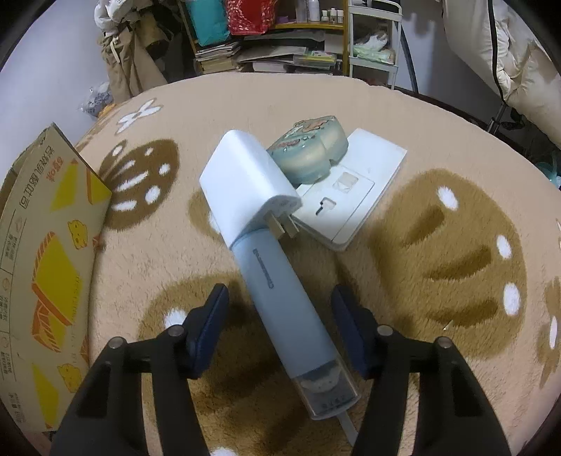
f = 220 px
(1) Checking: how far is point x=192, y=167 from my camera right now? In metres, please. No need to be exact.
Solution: 0.18
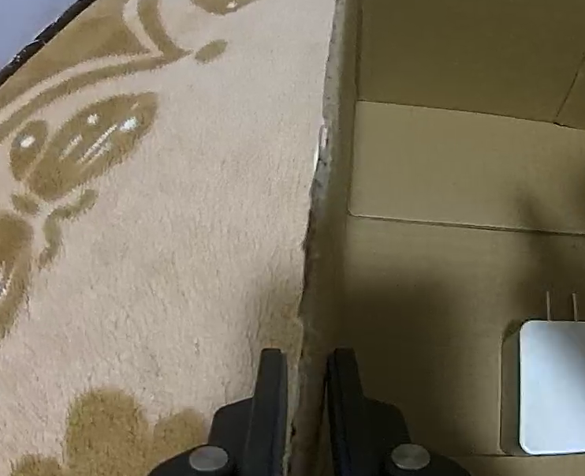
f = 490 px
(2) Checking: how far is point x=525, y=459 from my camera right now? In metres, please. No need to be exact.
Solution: 0.16
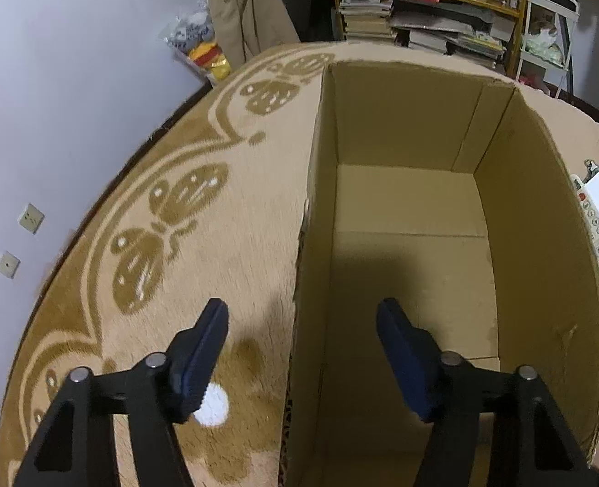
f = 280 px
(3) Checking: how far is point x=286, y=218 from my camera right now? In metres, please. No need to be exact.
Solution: 0.25
